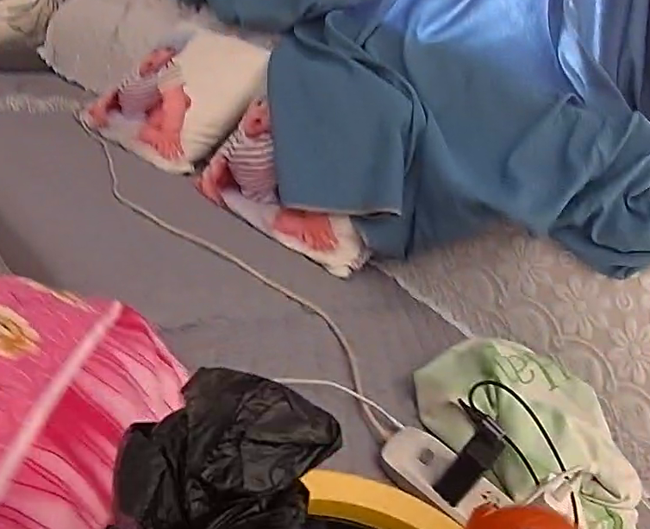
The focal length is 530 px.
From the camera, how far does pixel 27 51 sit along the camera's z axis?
1734 millimetres

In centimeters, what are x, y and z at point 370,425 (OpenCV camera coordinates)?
(4.9, 16.2, 52.7)

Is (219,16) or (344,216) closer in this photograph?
(344,216)

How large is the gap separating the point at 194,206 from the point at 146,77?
0.45 metres

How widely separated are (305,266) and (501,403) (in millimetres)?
417

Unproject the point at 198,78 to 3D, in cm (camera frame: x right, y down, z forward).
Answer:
(-25.6, -42.8, 111.9)

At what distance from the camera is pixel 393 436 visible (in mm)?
504

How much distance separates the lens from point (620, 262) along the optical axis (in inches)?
30.75

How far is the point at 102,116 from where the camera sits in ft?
3.78

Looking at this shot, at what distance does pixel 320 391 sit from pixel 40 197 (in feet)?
1.75

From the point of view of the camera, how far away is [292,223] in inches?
36.08

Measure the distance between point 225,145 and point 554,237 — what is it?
0.64 m

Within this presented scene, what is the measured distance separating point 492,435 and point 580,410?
0.772 feet

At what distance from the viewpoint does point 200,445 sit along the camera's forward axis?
0.333 feet

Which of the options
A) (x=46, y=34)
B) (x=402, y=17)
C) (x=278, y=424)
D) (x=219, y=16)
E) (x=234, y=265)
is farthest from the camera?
(x=46, y=34)

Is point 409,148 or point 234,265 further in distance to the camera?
point 409,148

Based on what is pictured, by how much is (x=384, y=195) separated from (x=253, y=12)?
69.3 centimetres

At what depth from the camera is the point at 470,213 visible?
829 mm

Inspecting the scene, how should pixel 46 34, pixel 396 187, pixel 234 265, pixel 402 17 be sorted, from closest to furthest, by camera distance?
pixel 234 265 < pixel 396 187 < pixel 402 17 < pixel 46 34

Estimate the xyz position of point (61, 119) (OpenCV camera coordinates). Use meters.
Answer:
(-0.622, -0.397, 1.184)

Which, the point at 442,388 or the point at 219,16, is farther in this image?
the point at 219,16

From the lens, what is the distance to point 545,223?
2.624 ft

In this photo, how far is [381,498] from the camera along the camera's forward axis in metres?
0.29
